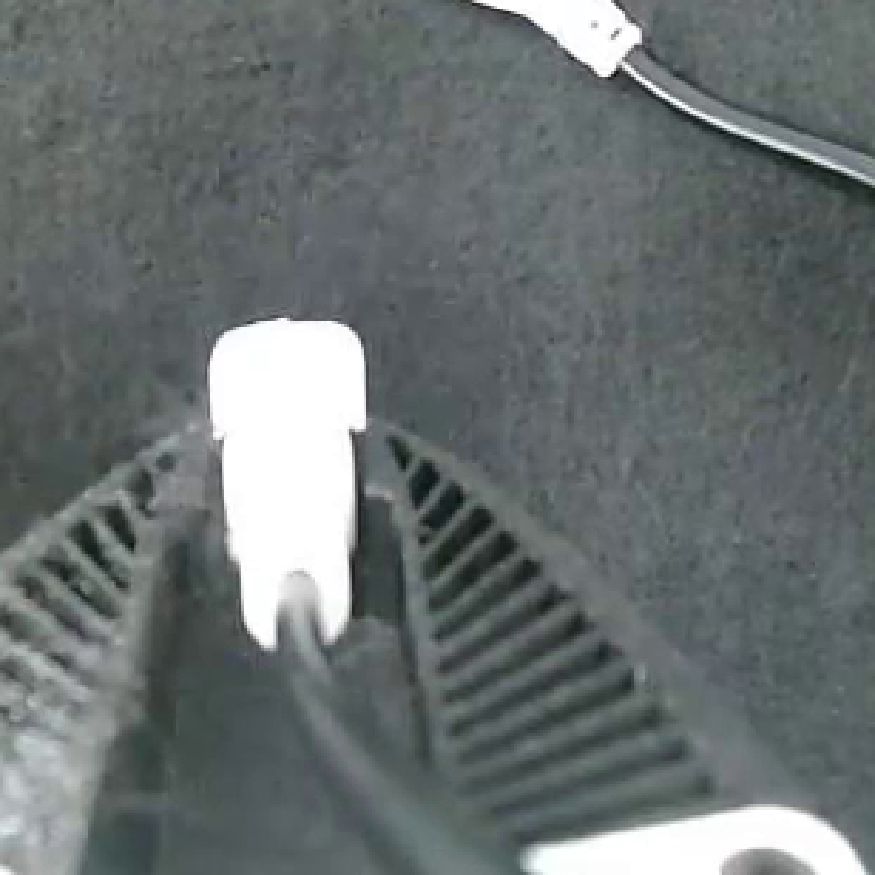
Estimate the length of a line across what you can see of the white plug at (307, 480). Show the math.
Real size ≈ 1.3 cm
Endpoints: (223, 486), (356, 477)
Size in pixels = √((356 - 223)² + (486 - 477)²) = 133 px
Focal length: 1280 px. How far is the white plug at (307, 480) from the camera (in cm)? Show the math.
Distance from the camera = focal length · real size / size in pixels = 1280 · 1.3 / 133 = 12.5 cm
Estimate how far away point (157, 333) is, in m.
0.215
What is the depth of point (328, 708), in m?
0.097
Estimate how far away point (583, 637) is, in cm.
9.8
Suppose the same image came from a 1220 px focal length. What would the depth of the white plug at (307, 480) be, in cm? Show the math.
Distance from the camera = focal length · real size / size in pixels = 1220 · 1.3 / 133 = 11.9 cm
